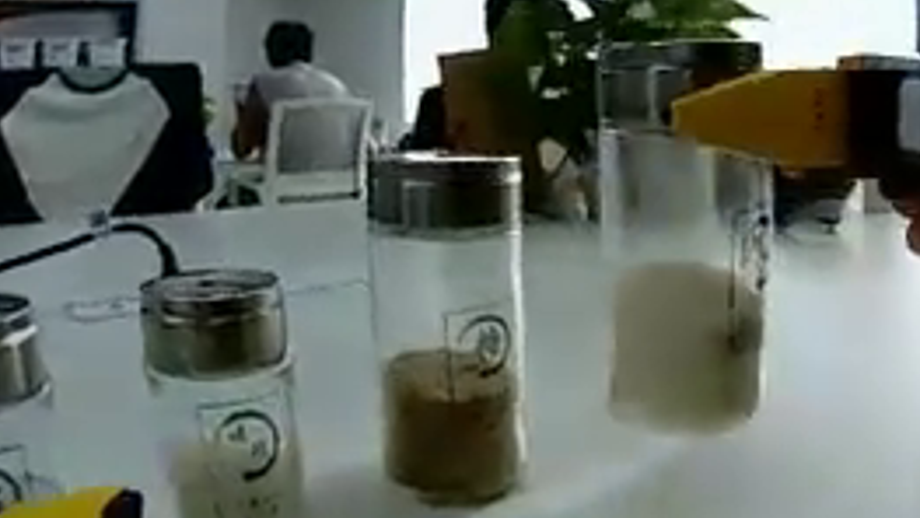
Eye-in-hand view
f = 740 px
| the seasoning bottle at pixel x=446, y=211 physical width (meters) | 0.05 |
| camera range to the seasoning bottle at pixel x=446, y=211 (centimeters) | 23 |
